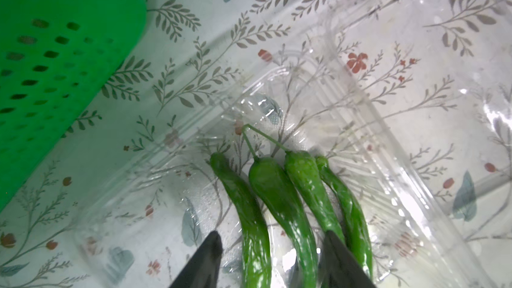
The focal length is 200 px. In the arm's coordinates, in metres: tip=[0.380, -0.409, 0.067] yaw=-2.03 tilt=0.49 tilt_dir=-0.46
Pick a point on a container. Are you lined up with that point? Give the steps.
Container: pixel (143, 226)
Where the gripper would land: (269, 216)
Error right in the picture ≈ -0.090 m
Error up in the picture ≈ -0.014 m
Picture right, in the arm's axes = (cos(yaw), sin(yaw)) = (cos(-2.03), sin(-2.03)) = (-0.443, -0.896)
Picture up, in the arm's axes = (-sin(yaw), cos(yaw)) = (0.896, -0.443)
Move = error right × picture right + error up × picture up = -0.090 × (-0.443, -0.896) + (-0.014) × (0.896, -0.443) = (0.027, 0.087) m
New position = tip + move = (0.380, -0.409) + (0.027, 0.087) = (0.407, -0.322) m
Length of the move = √(0.027² + 0.087²) = 0.091 m
Lined up (within 0.02 m)? 0.091 ≥ 0.02, so no
